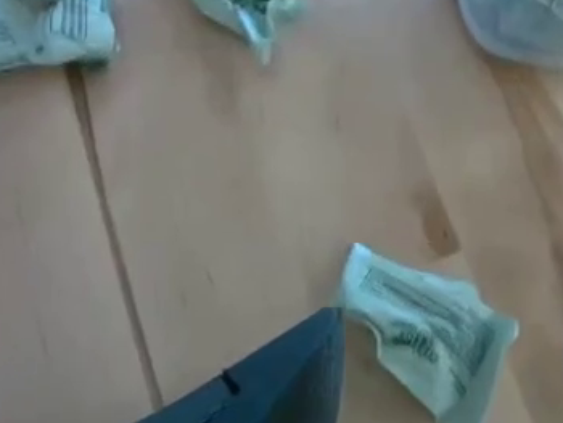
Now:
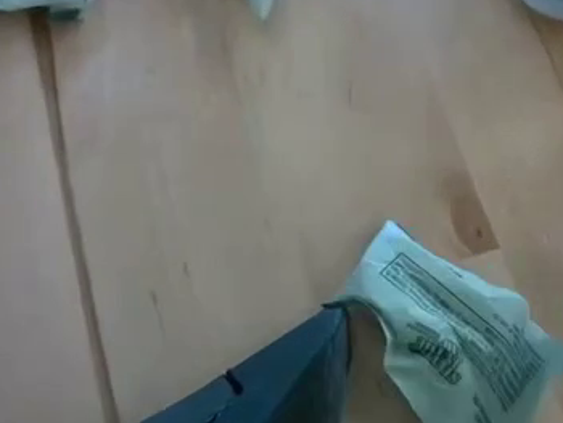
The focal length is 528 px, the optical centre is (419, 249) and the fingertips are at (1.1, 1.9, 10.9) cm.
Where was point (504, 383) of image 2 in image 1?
[469, 355]
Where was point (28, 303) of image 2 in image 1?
[83, 304]
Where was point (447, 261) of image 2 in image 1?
[414, 269]
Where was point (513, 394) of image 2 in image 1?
[477, 362]
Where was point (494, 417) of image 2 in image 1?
[466, 382]
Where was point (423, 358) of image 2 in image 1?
[408, 347]
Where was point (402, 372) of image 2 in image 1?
[393, 360]
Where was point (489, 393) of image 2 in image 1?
[460, 364]
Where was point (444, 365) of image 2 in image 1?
[425, 349]
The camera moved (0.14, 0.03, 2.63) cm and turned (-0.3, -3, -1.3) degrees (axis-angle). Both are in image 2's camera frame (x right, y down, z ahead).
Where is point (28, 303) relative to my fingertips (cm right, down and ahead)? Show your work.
Same point in image 1: (83, 304)
Lens distortion: small
Without the rotation = (83, 304) rotated by (0.3, 3, 1.3) degrees = (120, 292)
Parallax in x = 120 - 28 = 92 px
Pixels from centre = 120 - 419 = -299 px
Depth = (focal length × move right - pixels from centre × move ahead) / parallax = (528 × 0.14 - (-299) × 2.63) / 92 = (73.92 - (-786.37)) / 92 = 860.29 / 92 = 9.4 cm
Right of the camera = (x - centre x) × depth / focal length = (28 - 419) × 9.4 / 528 = -7.0 cm
Down from the camera = (y - centre y) × depth / focal length = (303 - 249) × 9.4 / 528 = 1.0 cm
From the fingertips = (right, down, depth) - fingertips = (-7.0, 1.0, 9.4) - (1.1, 1.9, 10.9) = (-8.1, -0.9, -1.5) cm
Between the fingers? no
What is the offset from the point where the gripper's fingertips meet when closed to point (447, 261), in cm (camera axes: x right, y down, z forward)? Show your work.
Same point in image 1: (414, 269)
Lens distortion: small
Without the rotation = (414, 269) rotated by (0.3, 3, 1.3) degrees = (441, 266)
Parallax in x = 441 - 447 = -6 px, too small to triangulate
Estimated depth ≈ 11.3 cm
Right of the camera = (x - centre x) × depth / focal length = (447 - 419) × 11.3 / 528 = 0.6 cm
Down from the camera = (y - centre y) × depth / focal length = (261 - 249) × 11.3 / 528 = 0.3 cm
From the fingertips = (right, down, depth) - fingertips = (0.6, 0.3, 11.3) - (1.1, 1.9, 10.9) = (-0.5, -1.6, 0.4) cm
Between the fingers? maybe
